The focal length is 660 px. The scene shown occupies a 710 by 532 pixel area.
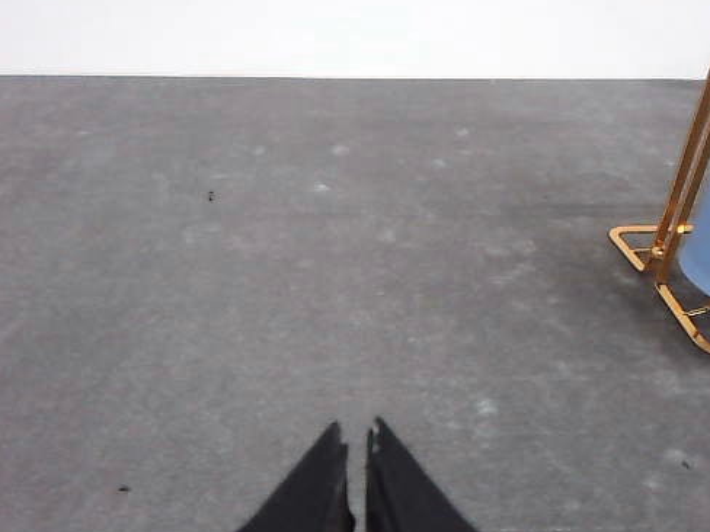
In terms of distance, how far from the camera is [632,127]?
599 millimetres

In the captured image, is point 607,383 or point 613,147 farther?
point 613,147

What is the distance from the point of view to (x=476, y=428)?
0.28 metres

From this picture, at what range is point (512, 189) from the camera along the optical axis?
48.3cm

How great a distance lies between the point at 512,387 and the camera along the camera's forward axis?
0.30 meters

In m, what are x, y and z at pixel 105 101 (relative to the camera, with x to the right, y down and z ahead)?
(-0.233, -0.154, 0.624)

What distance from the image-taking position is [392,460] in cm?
10.7

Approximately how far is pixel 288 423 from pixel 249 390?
0.03 m

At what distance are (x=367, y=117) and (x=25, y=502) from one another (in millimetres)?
450

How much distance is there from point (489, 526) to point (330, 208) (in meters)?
0.26

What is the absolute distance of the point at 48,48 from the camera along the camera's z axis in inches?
26.64

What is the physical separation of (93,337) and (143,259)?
0.07 meters

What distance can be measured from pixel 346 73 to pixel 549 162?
10.67 inches

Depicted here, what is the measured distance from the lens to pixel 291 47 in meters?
0.69

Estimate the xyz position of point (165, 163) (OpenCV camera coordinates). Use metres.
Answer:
(-0.144, -0.078, 0.506)

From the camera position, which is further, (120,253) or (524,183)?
(524,183)

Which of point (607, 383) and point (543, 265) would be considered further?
point (543, 265)

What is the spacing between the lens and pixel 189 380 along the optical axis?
0.30 meters

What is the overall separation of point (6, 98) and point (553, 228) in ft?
1.68

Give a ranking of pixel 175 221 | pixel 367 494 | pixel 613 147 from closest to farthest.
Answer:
1. pixel 367 494
2. pixel 175 221
3. pixel 613 147

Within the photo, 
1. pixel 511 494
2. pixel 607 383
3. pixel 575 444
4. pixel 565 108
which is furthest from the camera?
pixel 565 108

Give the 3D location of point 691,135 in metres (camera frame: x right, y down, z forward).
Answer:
(0.171, -0.066, 0.340)

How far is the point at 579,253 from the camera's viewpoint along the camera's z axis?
16.03 inches
